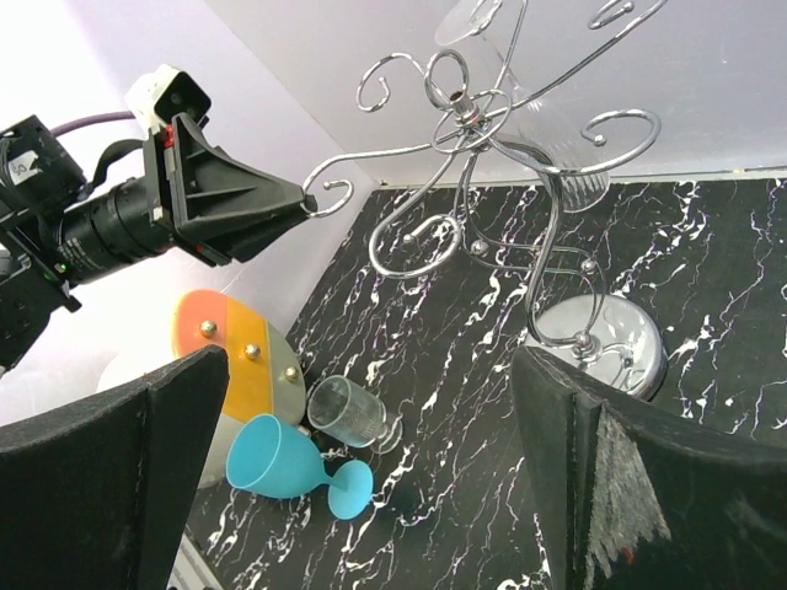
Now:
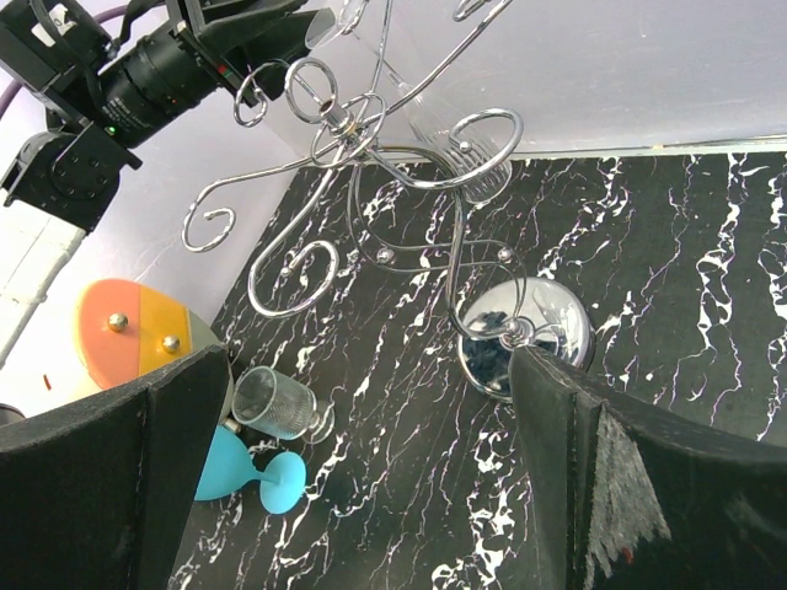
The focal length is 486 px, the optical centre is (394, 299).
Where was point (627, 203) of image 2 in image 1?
[705, 227]
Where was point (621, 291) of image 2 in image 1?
[698, 315]
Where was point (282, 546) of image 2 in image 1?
[348, 550]
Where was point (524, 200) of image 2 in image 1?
[596, 224]
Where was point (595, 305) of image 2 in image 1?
[670, 328]
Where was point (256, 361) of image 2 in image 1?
[327, 373]
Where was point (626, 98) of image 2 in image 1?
[705, 123]
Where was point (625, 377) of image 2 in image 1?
[702, 402]
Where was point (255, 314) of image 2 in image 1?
[327, 328]
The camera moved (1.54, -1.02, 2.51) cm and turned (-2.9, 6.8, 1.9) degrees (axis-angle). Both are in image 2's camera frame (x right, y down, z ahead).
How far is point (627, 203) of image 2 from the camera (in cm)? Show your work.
Same point in image 1: (705, 227)
Lens distortion: small
Corrected for the turn = (705, 227) rotated by (2.9, -6.8, -1.9) degrees = (629, 198)
Disparity in y = 198 - 203 = -5 px, too small to triangulate
Depth by eye ~ 53.0 cm
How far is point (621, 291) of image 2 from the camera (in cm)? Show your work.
Same point in image 1: (698, 315)
Lens distortion: small
Corrected for the turn = (698, 315) rotated by (2.9, -6.8, -1.9) degrees = (623, 282)
Disparity in y = 282 - 291 = -9 px, too small to triangulate
Depth by eye ~ 48.7 cm
